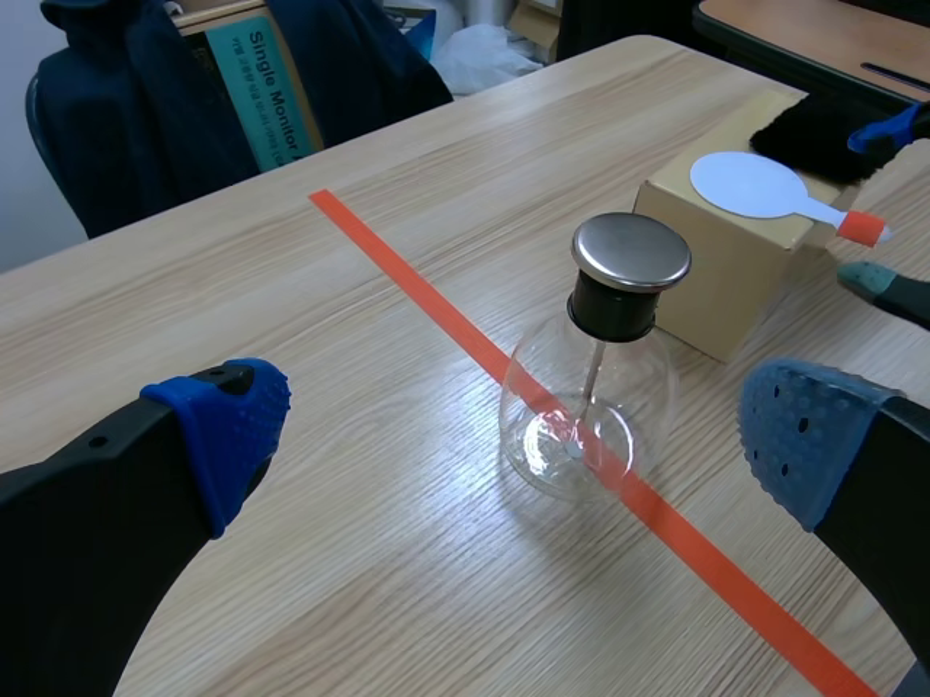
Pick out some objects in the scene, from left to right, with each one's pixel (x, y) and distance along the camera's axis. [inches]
- dark blue jacket: [132, 128]; 20.8 in
- cardboard box: [239, 44]; 21.5 in
- black cloth: [359, 74]; 24.3 in
- white plastic bag: [475, 58]; 85.6 in
- clear glass bottle: [589, 392]; 10.9 in
- cardboard box: [740, 267]; 13.4 in
- white round paddle: [749, 185]; 13.7 in
- red tape strip: [830, 675]; 10.6 in

